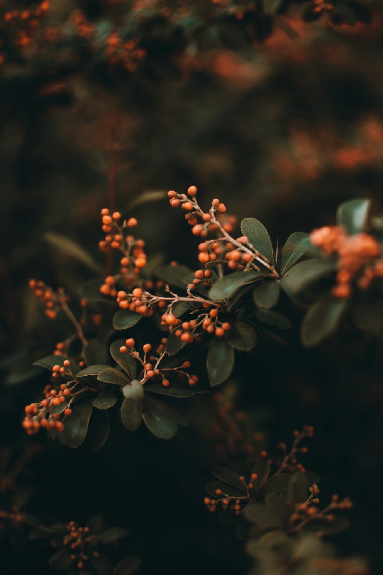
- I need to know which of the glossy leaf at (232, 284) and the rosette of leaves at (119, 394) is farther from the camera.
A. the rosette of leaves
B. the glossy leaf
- A. the rosette of leaves
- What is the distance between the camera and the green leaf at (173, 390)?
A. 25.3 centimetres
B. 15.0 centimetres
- A. 25.3 centimetres
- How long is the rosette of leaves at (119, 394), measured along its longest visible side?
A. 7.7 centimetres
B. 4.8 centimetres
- A. 7.7 centimetres
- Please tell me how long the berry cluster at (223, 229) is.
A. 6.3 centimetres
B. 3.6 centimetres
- A. 6.3 centimetres
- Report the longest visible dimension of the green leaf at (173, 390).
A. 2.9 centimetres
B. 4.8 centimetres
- A. 2.9 centimetres
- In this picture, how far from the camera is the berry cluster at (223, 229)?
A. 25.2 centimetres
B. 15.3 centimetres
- A. 25.2 centimetres
